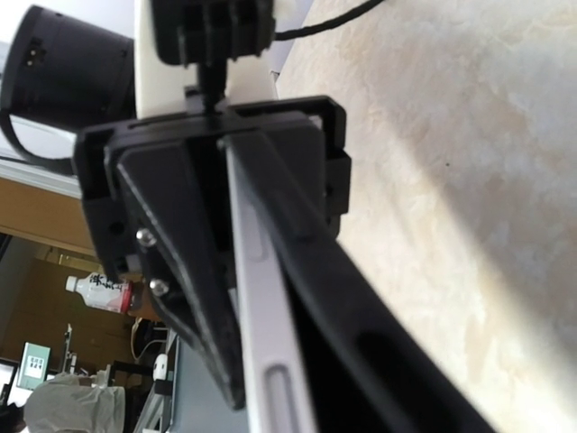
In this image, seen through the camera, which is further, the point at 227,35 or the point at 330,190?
the point at 330,190

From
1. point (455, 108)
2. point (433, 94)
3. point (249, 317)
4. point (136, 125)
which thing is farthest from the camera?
point (433, 94)

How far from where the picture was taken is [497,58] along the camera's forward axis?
212 mm

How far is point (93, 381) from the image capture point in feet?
9.142

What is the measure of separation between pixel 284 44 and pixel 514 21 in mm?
468

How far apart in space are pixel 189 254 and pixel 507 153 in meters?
0.151

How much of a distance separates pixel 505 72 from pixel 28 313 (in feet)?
18.632

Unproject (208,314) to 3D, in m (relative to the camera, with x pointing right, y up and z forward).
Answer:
(-0.018, -0.023, 0.107)

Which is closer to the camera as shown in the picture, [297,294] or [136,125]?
[297,294]

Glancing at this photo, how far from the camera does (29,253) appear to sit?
5292mm

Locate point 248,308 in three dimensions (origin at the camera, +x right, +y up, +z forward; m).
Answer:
(-0.006, -0.015, 0.073)

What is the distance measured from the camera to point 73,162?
150mm

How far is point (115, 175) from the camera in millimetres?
137

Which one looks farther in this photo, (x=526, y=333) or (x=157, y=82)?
(x=157, y=82)

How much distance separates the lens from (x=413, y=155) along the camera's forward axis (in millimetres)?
265

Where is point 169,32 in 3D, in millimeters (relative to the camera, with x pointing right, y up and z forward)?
(-32, 51, 121)

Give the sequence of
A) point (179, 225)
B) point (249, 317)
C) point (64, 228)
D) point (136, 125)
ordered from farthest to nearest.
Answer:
1. point (64, 228)
2. point (136, 125)
3. point (179, 225)
4. point (249, 317)

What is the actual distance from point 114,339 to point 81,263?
4.074 feet

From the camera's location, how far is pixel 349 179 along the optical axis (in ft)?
0.621

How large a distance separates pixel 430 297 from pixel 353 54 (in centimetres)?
25.2

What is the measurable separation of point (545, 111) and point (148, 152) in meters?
0.158

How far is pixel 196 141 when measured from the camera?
0.454 ft

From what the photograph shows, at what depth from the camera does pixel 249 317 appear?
0.232 ft
